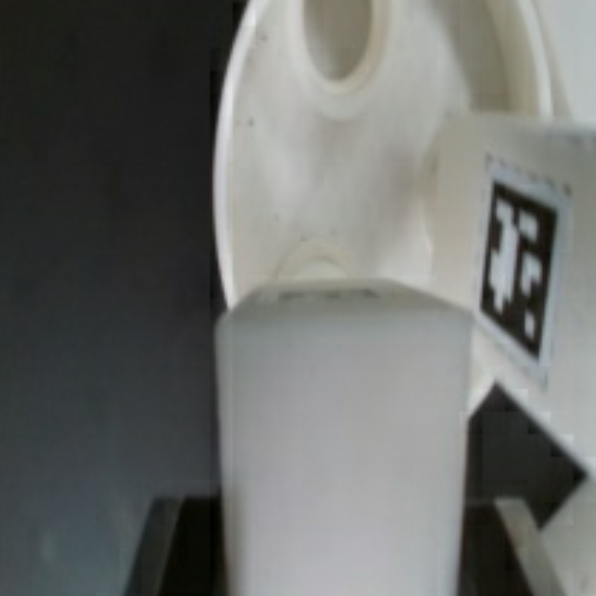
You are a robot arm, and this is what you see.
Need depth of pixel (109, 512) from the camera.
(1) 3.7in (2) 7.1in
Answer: 2
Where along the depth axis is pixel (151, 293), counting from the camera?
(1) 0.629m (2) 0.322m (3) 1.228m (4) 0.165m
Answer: 4
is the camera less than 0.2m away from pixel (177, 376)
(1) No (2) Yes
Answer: 2
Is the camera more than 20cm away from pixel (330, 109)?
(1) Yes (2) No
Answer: 2
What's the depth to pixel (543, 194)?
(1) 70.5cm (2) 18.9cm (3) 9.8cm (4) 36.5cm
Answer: 3
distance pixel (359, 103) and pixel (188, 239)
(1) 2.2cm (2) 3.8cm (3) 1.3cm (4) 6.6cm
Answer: 4
